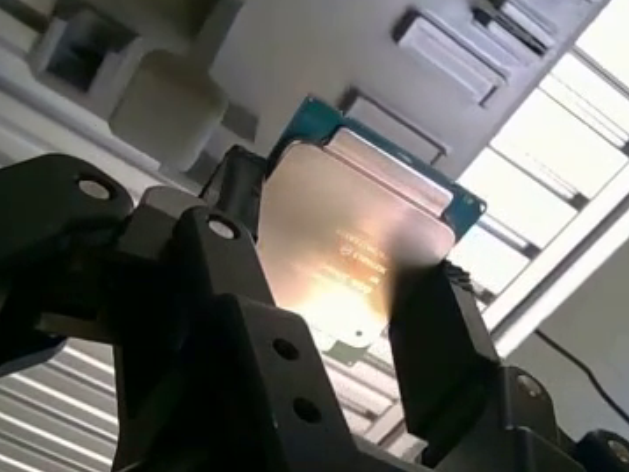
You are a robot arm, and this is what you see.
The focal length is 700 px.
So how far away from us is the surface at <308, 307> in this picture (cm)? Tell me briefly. Depth: 15.2 cm.
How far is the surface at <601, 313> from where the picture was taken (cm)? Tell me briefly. 148.0 cm or so.
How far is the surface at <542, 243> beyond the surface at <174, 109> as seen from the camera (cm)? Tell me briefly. Estimated 19.0 cm.
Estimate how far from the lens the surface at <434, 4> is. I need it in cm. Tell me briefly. 33.3 cm, roughly.
